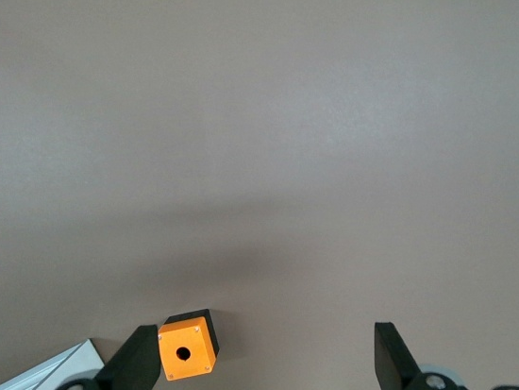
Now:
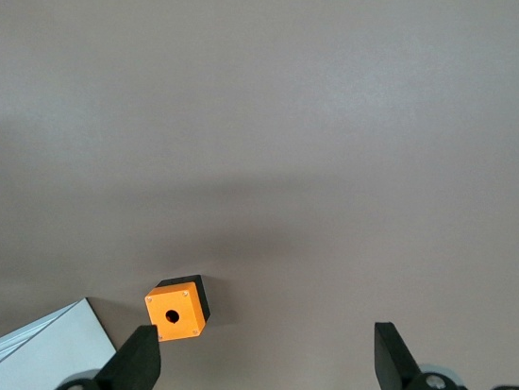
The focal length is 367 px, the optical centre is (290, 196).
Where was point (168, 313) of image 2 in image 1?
[179, 350]
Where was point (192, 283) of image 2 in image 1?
[202, 318]
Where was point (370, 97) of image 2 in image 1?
[368, 115]
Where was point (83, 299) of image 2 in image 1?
[87, 341]
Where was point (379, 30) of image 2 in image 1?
[373, 50]
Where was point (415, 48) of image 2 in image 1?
[409, 65]
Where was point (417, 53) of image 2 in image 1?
[411, 70]
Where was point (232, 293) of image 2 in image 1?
[242, 322]
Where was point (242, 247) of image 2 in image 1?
[249, 274]
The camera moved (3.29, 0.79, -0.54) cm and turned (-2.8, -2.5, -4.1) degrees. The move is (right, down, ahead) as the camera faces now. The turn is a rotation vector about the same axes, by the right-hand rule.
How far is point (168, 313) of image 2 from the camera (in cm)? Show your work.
Same point in image 1: (179, 350)
Lens distortion: small
With the camera's turn undone = (179, 350) rotated by (2.8, 2.5, 4.1) degrees = (188, 320)
Shift in x = 188 - 168 = 20 px
Pixels from centre = 188 - 290 = -102 px
Depth = (focal length * move right - pixels from centre * move ahead) / shift = (367 * 3.29 - (-102) * (-0.54)) / 20 = (1207.43 - 55.08) / 20 = 1152.35 / 20 = 57.6 cm
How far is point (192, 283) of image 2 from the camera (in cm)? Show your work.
Same point in image 1: (202, 318)
Lens distortion: small
With the camera's turn undone = (202, 318) rotated by (2.8, 2.5, 4.1) degrees = (212, 291)
Shift in x = 212 - 192 = 20 px
Pixels from centre = 212 - 290 = -78 px
Depth = (focal length * move right - pixels from centre * move ahead) / shift = (367 * 3.29 - (-78) * (-0.54)) / 20 = (1207.43 - 42.12) / 20 = 1165.31 / 20 = 58.3 cm
